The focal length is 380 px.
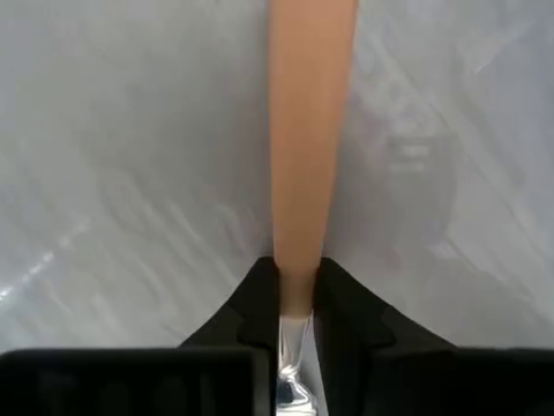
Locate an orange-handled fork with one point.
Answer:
[312, 138]

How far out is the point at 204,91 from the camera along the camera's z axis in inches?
3.44

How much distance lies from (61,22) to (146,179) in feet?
0.129

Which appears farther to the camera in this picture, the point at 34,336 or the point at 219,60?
the point at 34,336

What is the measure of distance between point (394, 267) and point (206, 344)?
0.213 feet

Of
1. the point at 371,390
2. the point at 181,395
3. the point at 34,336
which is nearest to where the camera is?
the point at 181,395

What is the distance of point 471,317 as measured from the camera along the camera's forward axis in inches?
4.44

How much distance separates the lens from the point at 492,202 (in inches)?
3.97

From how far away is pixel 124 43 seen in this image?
0.083m

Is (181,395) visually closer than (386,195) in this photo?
Yes

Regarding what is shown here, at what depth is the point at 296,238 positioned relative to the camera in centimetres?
9.3

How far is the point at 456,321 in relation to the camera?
113mm

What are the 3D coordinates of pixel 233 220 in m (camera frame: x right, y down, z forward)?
(-0.012, 0.003, 0.099)

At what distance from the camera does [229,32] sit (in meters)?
0.083

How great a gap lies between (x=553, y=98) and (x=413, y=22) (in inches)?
1.58

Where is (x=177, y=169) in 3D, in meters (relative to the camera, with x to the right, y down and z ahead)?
(-0.025, -0.010, 0.093)

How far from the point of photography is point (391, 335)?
64mm

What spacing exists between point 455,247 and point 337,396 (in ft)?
0.174
